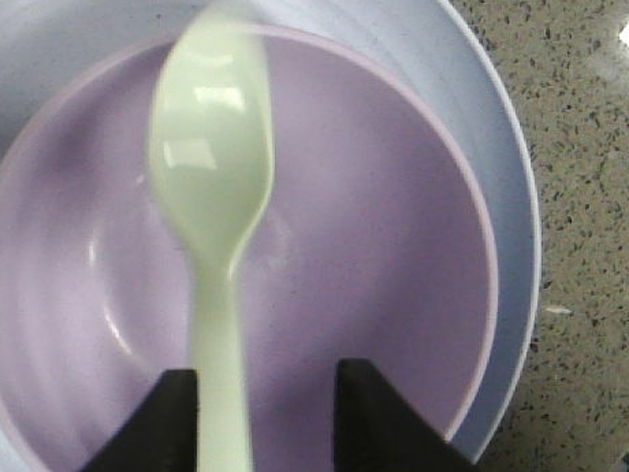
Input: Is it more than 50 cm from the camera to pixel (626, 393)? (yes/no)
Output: no
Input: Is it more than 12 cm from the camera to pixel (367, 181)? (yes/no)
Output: yes
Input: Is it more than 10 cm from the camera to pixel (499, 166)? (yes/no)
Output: yes
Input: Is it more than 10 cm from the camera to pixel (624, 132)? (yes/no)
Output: yes
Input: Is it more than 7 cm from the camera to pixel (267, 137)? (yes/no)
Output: yes
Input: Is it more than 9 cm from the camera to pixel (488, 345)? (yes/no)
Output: yes
